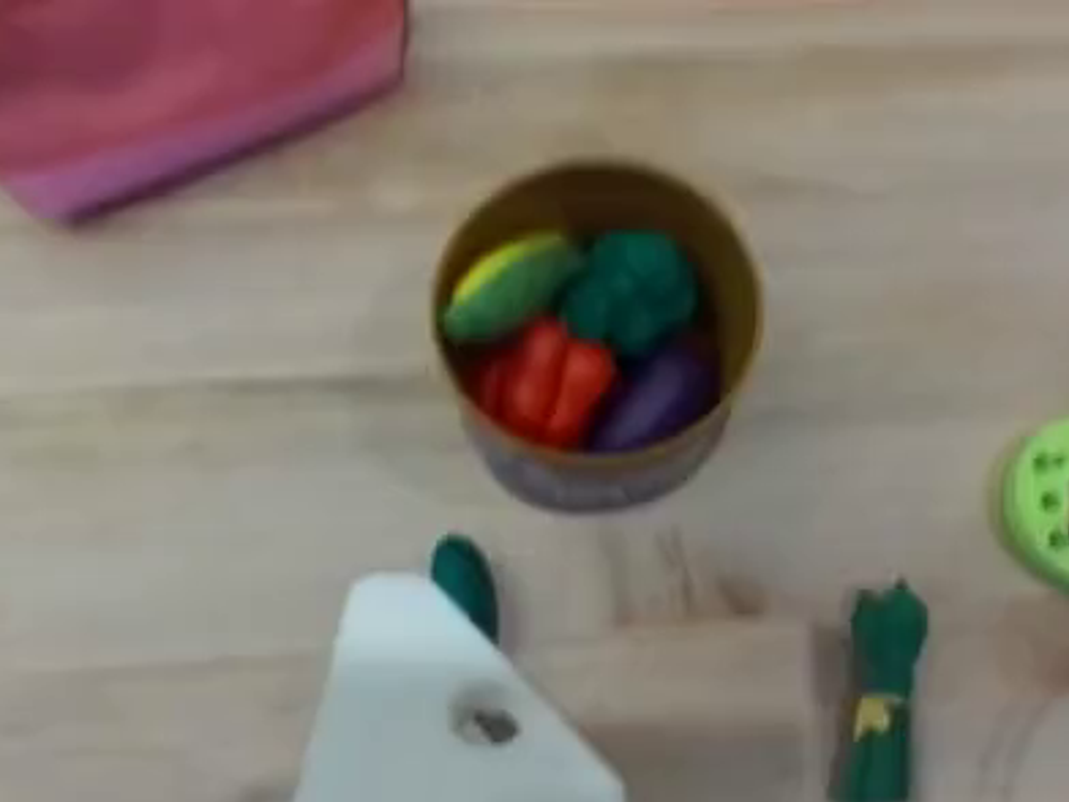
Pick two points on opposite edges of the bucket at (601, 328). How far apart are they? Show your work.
Actual size ≈ 15.4 cm
Edge pixels: (543, 172), (663, 491)
Size in pixels = sqrt((663 - 543)^2 + (491 - 172)^2) = 341 px
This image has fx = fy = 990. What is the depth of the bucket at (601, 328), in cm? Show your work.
Distance = focal length * actual size / size in pixels = 990 * 15.4 / 341 = 44.7 cm
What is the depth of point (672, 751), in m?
0.459
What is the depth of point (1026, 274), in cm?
55.0
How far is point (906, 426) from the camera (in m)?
0.517
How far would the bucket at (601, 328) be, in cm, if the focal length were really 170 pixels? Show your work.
Distance = focal length * actual size / size in pixels = 170 * 15.4 / 341 = 7.7 cm
